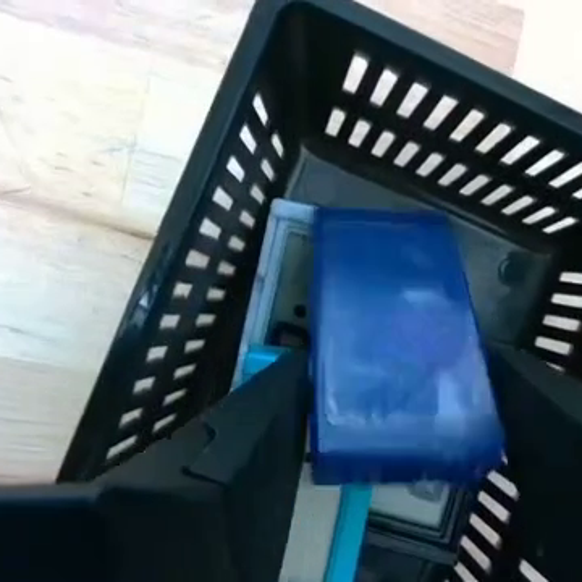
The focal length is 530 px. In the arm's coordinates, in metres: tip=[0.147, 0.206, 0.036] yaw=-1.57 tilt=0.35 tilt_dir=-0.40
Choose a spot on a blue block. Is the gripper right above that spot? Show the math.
Blue block: at (398, 324)
Spot straight below the gripper: (413, 378)
Error right in the image ≈ -0.004 m
Error up in the image ≈ 0.012 m
Image right, in the arm's axes = (cos(yaw), sin(yaw)) = (cos(-1.57), sin(-1.57)) = (0.001, -1.000)
Image up, in the arm's axes = (-sin(yaw), cos(yaw)) = (1.000, 0.001)
Move = error right × image right + error up × image up = -0.004 × (0.001, -1.000) + 0.012 × (1.000, 0.001) = (0.012, 0.004) m
Target = tip + move = (0.147, 0.206) + (0.012, 0.004) = (0.159, 0.210) m
Length of the move = √(0.012² + 0.004²) = 0.013 m
Lined up (within 0.02 m)? 0.013 < 0.02, so yes
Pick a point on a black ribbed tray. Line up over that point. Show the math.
Black ribbed tray: at (527, 162)
Spot straight below the gripper: (413, 378)
Error right in the image ≈ 0.031 m
Error up in the image ≈ 0.048 m
Image right, in the arm's axes = (cos(yaw), sin(yaw)) = (cos(-1.57), sin(-1.57)) = (0.001, -1.000)
Image up, in the arm's axes = (-sin(yaw), cos(yaw)) = (1.000, 0.001)
Move = error right × image right + error up × image up = 0.031 × (0.001, -1.000) + 0.048 × (1.000, 0.001) = (0.048, -0.031) m
Target = tip + move = (0.147, 0.206) + (0.048, -0.031) = (0.195, 0.175) m
Length of the move = √(0.048² + (-0.031)²) = 0.057 m
Lined up before the move (within 0.02 m)? 0.057 ≥ 0.02, so no
